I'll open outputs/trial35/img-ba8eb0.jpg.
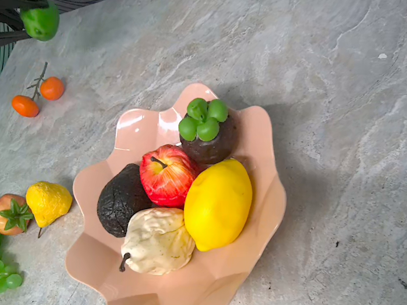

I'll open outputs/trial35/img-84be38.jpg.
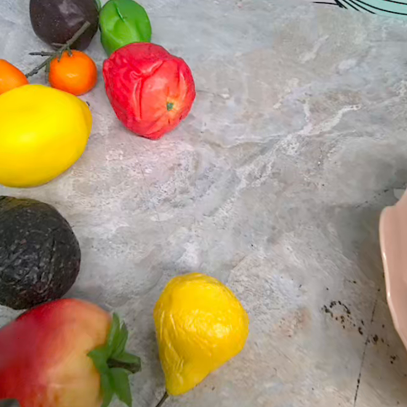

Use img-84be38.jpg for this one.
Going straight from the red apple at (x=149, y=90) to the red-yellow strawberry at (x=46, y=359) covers 19 cm.
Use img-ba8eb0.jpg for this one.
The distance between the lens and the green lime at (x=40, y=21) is 41 cm.
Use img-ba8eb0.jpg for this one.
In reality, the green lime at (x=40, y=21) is 5 cm wide.
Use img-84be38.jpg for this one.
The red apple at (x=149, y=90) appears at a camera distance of 32 cm.
